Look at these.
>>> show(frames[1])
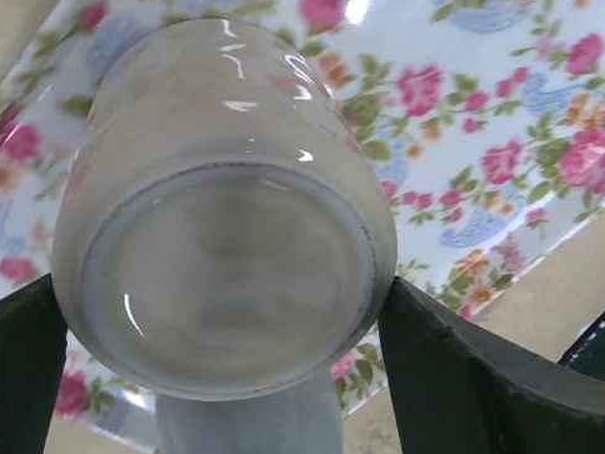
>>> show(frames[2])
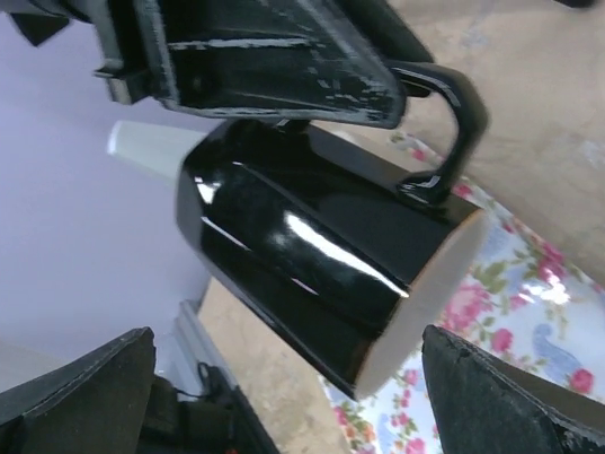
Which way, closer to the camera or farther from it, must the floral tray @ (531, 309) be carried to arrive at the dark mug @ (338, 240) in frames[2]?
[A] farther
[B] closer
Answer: B
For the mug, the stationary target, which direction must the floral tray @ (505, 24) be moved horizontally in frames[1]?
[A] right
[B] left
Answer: B
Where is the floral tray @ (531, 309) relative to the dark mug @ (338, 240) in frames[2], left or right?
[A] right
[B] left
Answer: A
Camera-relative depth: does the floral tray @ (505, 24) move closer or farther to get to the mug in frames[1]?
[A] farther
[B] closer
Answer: B
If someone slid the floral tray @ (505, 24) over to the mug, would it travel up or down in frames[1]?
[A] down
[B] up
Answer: A
